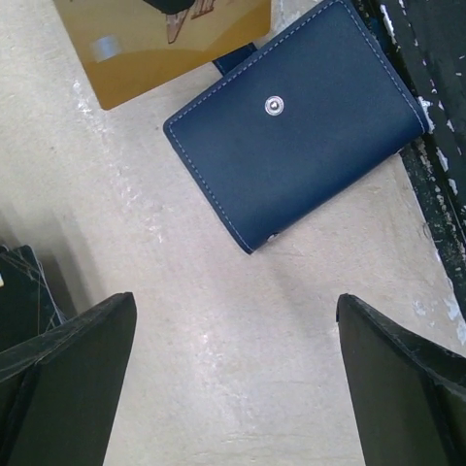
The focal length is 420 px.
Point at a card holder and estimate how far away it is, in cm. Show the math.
Pixel: (306, 116)
Endpoints: (200, 188), (386, 58)
Span in the image = √((386 − 200)² + (188 − 58)²) = 227 px
True span ≈ 10.3 cm
Depth = focal length × true span ÷ span in the image = 420 × 10.3 ÷ 227 = 19.1 cm
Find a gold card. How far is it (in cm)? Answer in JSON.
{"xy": [140, 46], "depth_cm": 15.8}
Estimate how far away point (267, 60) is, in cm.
19.2
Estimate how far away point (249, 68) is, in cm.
19.3
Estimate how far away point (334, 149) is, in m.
0.19
